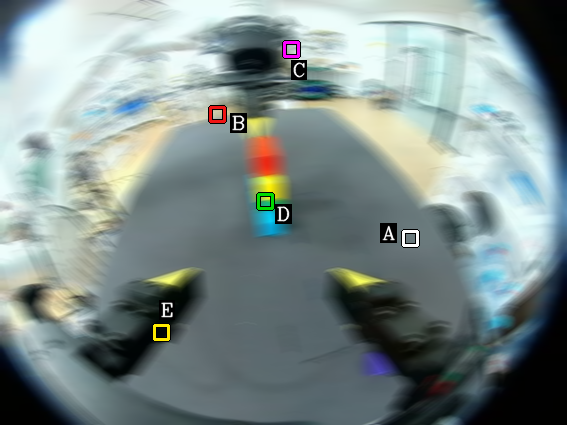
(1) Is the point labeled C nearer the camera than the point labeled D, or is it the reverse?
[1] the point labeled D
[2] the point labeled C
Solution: 1
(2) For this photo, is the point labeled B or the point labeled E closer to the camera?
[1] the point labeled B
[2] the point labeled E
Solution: 2
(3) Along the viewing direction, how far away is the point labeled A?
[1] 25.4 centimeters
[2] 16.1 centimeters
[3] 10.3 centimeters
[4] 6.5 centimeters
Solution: 1
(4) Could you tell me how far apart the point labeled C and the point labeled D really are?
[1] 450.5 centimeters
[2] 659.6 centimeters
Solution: 1
